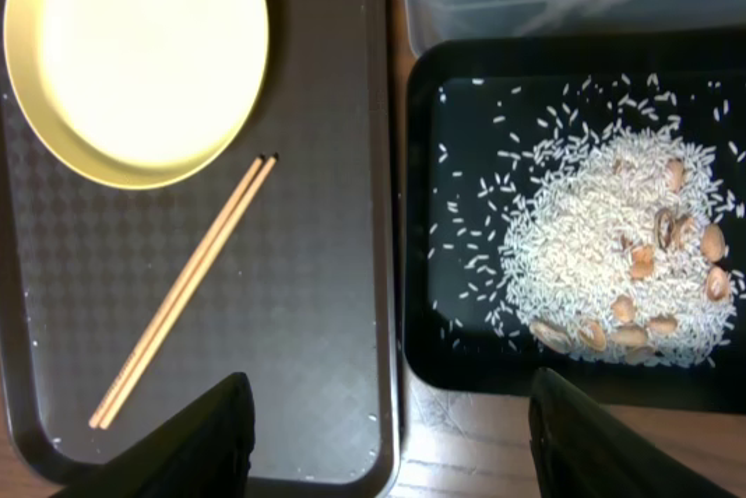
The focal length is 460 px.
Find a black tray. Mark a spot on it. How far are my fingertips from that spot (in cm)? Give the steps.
Where the fingertips would meet: pixel (381, 410), depth ~ 9.5 cm
Black tray: pixel (468, 360), depth ~ 28.2 cm
Ahead = object depth - fingertip depth = 28.2 - 9.5 = 18.7 cm
Right of the fingertips ~ 5.4 cm
Down from the fingertips ~ 3.7 cm
Straight-line distance = sqrt(ahead**2 + right**2 + down**2) = sqrt(18.7**2 + 5.4**2 + 3.7**2) = 19.8 cm
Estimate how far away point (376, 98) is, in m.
0.274
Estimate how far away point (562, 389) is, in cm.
8.2
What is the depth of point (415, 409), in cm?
29.8
